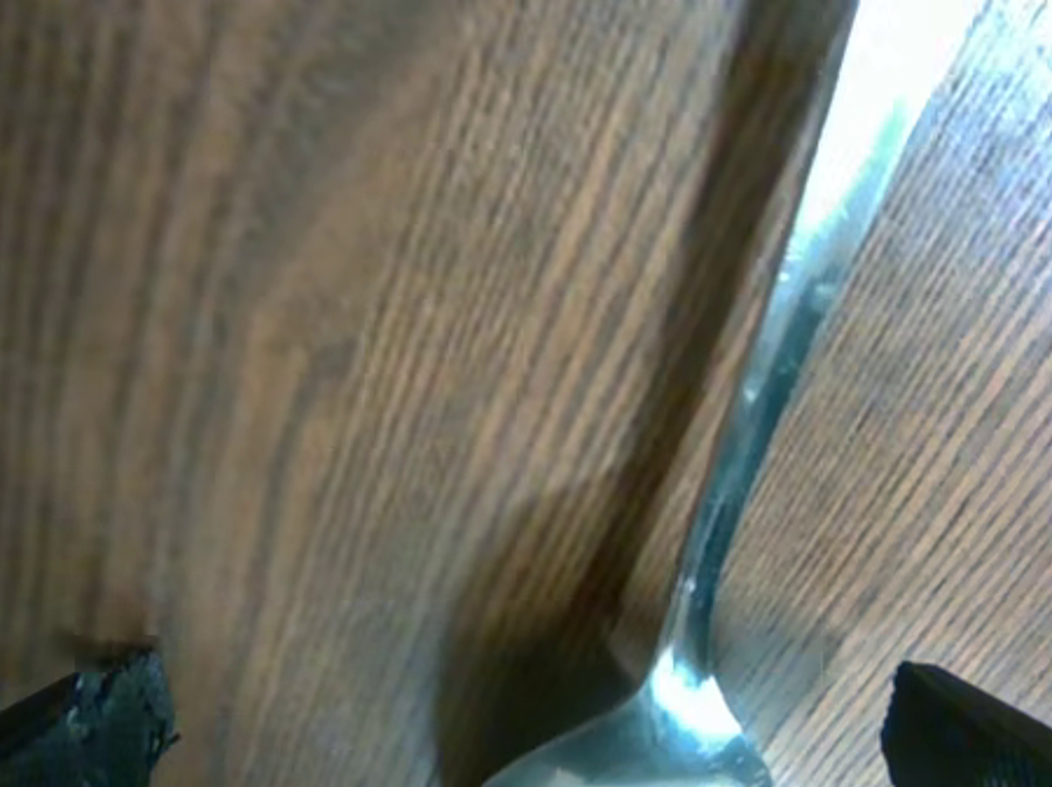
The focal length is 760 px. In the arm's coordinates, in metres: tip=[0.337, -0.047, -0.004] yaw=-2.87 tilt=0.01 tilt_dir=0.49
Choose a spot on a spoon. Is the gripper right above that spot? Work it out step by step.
Spoon: at (651, 774)
Where the gripper would land: (515, 660)
Gap right in the picture ≈ 0.019 m
Gap up in the picture ≈ -0.021 m
Picture right, in the arm's axes = (cos(yaw), sin(yaw)) = (cos(-2.87), sin(-2.87)) = (-0.963, -0.268)
Picture up, in the arm's axes = (-sin(yaw), cos(yaw)) = (0.268, -0.963)
Move = gap right · picture right + gap up · picture up = 0.019 · (-0.963, -0.268) + (-0.021) · (0.268, -0.963) = (-0.024, 0.015) m
Target = tip + move = (0.337, -0.047) + (-0.024, 0.015) = (0.313, -0.032) m
Distance to move = √((-0.024)² + 0.015²) = 0.028 m
Lined up (within 0.02 m)? 0.028 ≥ 0.02, so no
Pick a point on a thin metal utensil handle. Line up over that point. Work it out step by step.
Thin metal utensil handle: at (884, 61)
Where the gripper would land: (515, 660)
Gap right in the picture ≈ 0.035 m
Gap up in the picture ≈ 0.072 m
Picture right, in the arm's axes = (cos(yaw), sin(yaw)) = (cos(-2.87), sin(-2.87)) = (-0.963, -0.268)
Picture up, in the arm's axes = (-sin(yaw), cos(yaw)) = (0.268, -0.963)
Move = gap right · picture right + gap up · picture up = 0.035 · (-0.963, -0.268) + 0.072 · (0.268, -0.963) = (-0.014, -0.079) m
Target = tip + move = (0.337, -0.047) + (-0.014, -0.079) = (0.323, -0.126) m
Distance to move = √((-0.014)² + (-0.079)²) = 0.080 m
Lined up already (within 0.02 m)? 0.080 ≥ 0.02, so no
